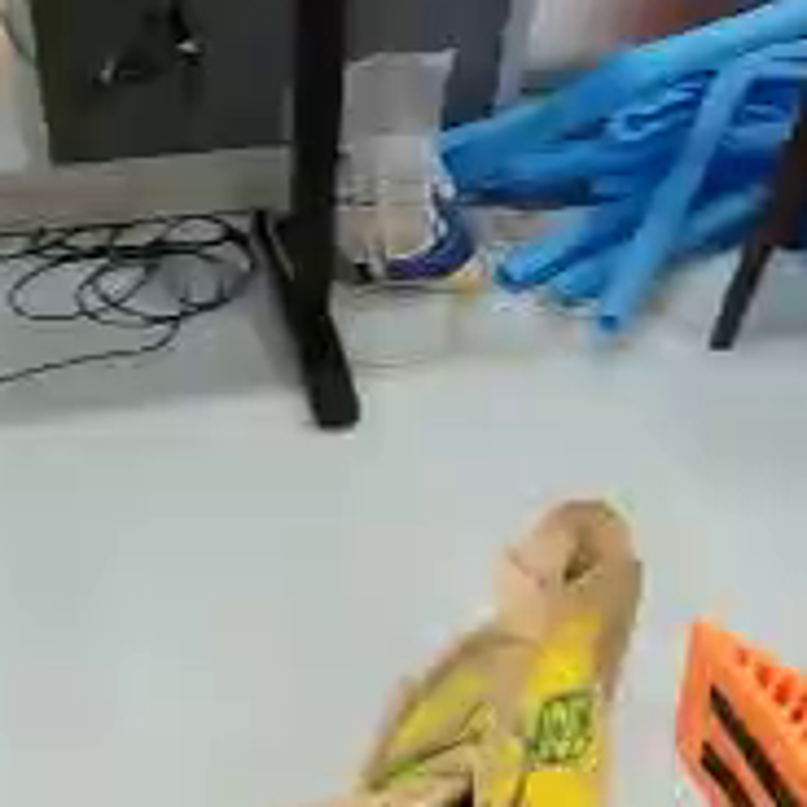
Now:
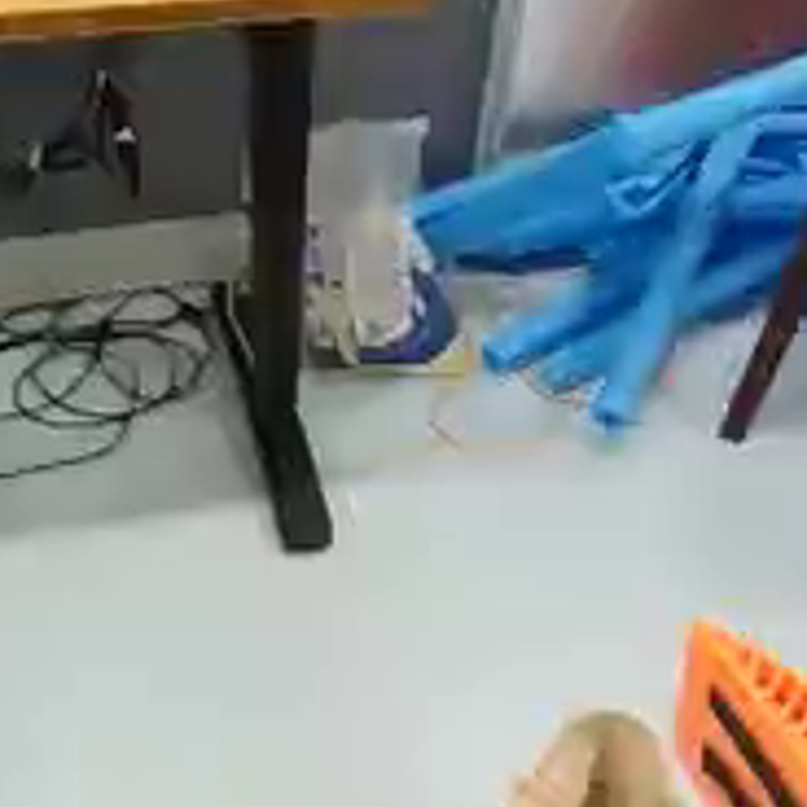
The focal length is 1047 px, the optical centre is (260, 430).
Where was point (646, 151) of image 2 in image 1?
[647, 81]
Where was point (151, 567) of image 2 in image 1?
[198, 439]
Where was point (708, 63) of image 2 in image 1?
[708, 9]
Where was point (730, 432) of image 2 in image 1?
[717, 342]
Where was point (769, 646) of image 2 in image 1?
[742, 513]
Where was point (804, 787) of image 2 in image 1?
on the gripper
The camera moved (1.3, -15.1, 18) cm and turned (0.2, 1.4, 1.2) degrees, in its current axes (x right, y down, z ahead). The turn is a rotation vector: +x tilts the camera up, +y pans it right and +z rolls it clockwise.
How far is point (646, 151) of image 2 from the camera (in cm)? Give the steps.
Match in image 1: (647, 81)
Lens distortion: small
Without the rotation = (647, 81) rotated by (-0.2, -1.4, -1.2) degrees = (610, 80)
Parallax in y = 80 - 151 = -71 px
Pixels from centre = 80 - 430 = -350 px
Depth = (focal length * move down - pixels from centre * move ahead) / parallax = (1047 * (-15.1) - (-350) * 18) / (-71) = (-15809.7 - (-6300)) / (-71) = -9509.7 / (-71) = 133.9 cm
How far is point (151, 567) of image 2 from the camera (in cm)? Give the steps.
Match in image 1: (198, 439)
Lens distortion: small
Without the rotation = (198, 439) rotated by (-0.2, -1.4, -1.2) degrees = (173, 444)
Parallax in y = 444 - 567 = -123 px
Pixels from centre = 444 - 430 = 14 px
Depth = (focal length * move down - pixels from centre * move ahead) / parallax = (1047 * (-15.1) - 14 * 18) / (-123) = (-15809.7 - 252) / (-123) = -16061.7 / (-123) = 130.6 cm
